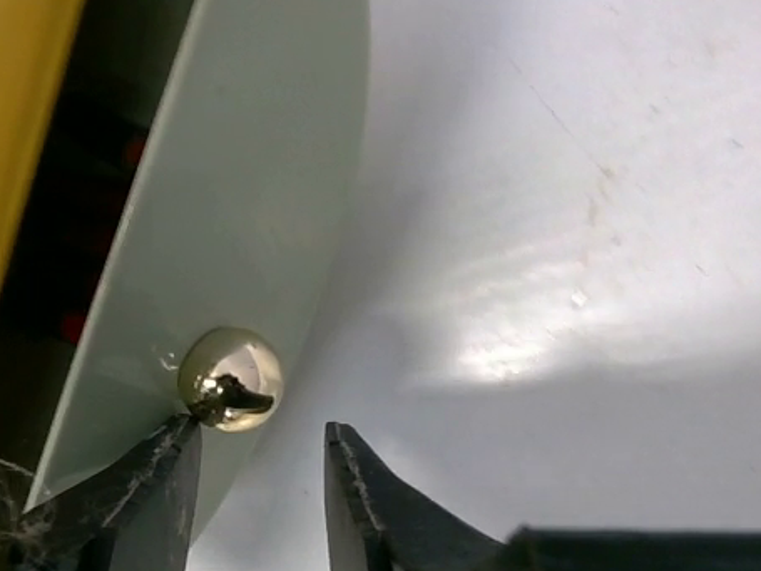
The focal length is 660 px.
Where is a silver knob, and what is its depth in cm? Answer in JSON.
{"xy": [231, 377], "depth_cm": 13.1}
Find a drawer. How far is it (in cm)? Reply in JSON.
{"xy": [234, 186], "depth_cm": 11.8}
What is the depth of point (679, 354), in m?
0.15
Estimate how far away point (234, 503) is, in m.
0.22
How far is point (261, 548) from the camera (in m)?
0.21
